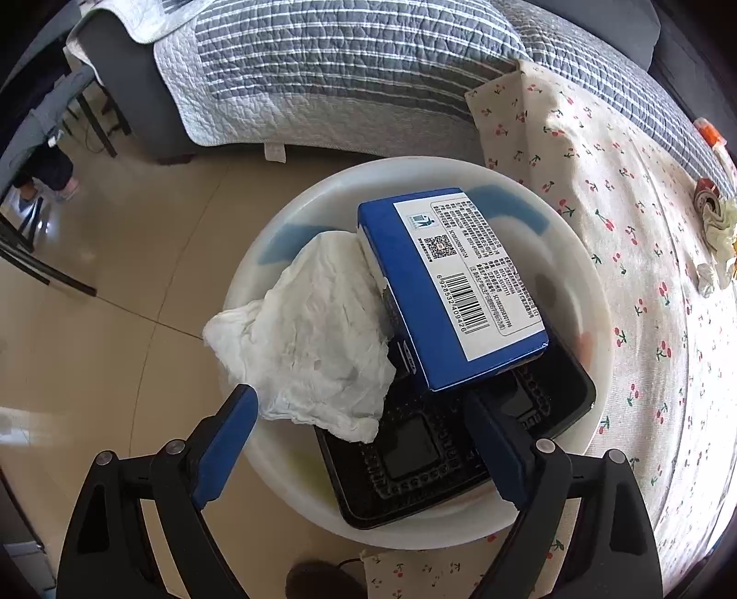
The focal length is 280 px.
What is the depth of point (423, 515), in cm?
8.8
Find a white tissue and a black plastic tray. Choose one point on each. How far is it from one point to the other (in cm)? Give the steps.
White tissue: at (336, 381), depth ~ 10.6 cm
Black plastic tray: at (420, 460), depth ~ 9.5 cm
Gap in the image plane ~ 4.4 cm
Depth gap = 10.6 - 9.5 = 1.1 cm
Straight-line distance = sqrt(gap in the image plane**2 + depth gap**2) = sqrt(4.4**2 + 1.1**2) = 4.5 cm
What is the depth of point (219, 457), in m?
0.071
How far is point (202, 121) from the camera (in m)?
0.365
